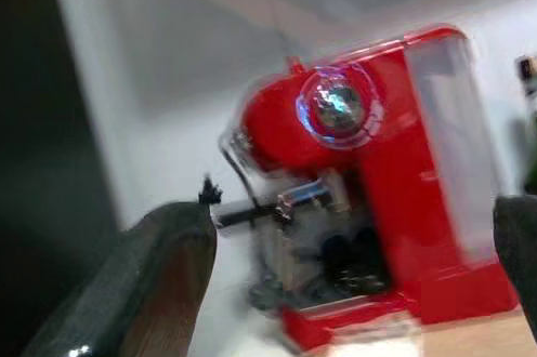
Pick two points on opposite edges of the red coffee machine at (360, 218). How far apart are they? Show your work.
Real size ≈ 25.8 cm
Edge pixels: (329, 59), (379, 316)
Apparent size = √((379 - 329)² + (316 - 59)²) = 262 px
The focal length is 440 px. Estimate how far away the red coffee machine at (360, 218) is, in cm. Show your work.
Depth = focal length × real size / apparent size = 440 × 25.8 / 262 = 43.3 cm
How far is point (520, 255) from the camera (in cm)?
8.8
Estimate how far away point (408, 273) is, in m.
0.428
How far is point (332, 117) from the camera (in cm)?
42.3
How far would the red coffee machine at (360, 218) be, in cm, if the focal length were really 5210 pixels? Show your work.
Depth = focal length × real size / apparent size = 5210 × 25.8 / 262 = 513.0 cm
